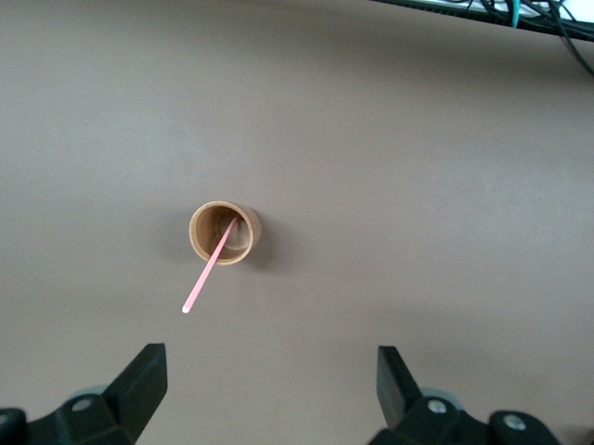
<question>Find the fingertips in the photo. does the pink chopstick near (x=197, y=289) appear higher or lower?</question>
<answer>In the photo, the pink chopstick near (x=197, y=289) appears higher than the fingertips.</answer>
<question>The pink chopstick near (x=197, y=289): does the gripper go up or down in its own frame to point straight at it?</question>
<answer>You'd move down.</answer>
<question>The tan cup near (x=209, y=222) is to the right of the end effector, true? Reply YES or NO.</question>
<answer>NO</answer>
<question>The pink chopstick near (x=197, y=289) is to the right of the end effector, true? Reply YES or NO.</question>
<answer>NO</answer>
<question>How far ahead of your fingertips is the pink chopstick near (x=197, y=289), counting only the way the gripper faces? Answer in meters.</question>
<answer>Roughly 0.237 m.</answer>
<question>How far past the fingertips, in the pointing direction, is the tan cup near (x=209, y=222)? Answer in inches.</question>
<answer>Around 14.3 in to go.</answer>
